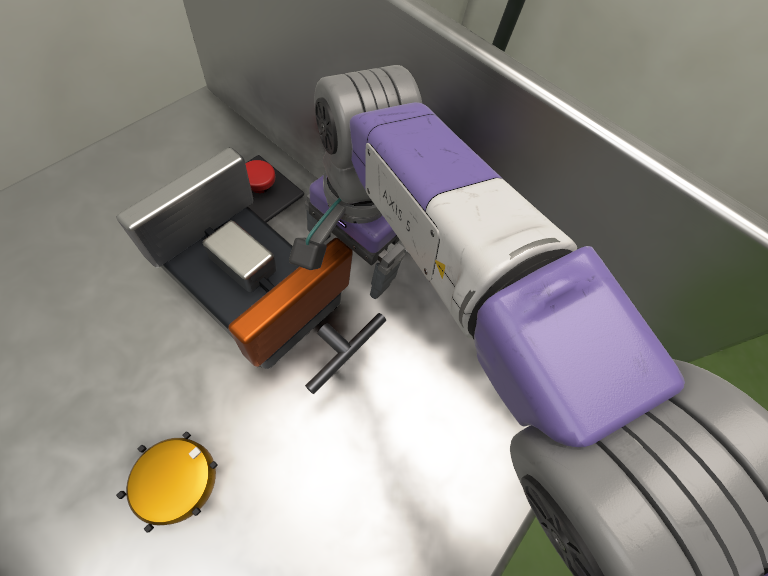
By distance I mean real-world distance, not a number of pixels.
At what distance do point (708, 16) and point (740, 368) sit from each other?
4.237ft

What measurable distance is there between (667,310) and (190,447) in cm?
51.1

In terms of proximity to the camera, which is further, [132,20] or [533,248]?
[132,20]

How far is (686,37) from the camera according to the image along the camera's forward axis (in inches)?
58.78

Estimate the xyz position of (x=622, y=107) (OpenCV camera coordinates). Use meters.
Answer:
(1.026, -0.776, 1.783)

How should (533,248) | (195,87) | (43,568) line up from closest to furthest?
1. (533,248)
2. (43,568)
3. (195,87)

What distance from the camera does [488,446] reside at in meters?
0.529

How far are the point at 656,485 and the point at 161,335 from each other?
0.547 m

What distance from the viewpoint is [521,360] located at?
7.10 inches

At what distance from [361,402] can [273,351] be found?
0.132m

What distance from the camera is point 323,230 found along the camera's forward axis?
0.376 m

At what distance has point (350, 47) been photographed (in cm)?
44.6

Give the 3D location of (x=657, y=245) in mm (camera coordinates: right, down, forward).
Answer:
(235, -36, 356)

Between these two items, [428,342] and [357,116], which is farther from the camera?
[428,342]

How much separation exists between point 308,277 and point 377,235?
9.9 cm

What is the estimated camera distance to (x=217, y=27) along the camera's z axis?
0.591m

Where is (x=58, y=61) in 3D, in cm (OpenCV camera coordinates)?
(-66.4, -46.2, 84.5)

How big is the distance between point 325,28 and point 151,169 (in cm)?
37.5

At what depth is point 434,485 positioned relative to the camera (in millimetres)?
500

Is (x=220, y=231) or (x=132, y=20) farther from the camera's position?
(x=132, y=20)

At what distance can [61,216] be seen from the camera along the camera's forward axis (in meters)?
0.595

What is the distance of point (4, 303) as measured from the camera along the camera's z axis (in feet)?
1.737

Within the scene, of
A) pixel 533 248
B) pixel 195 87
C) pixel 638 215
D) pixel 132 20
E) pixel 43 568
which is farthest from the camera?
pixel 195 87
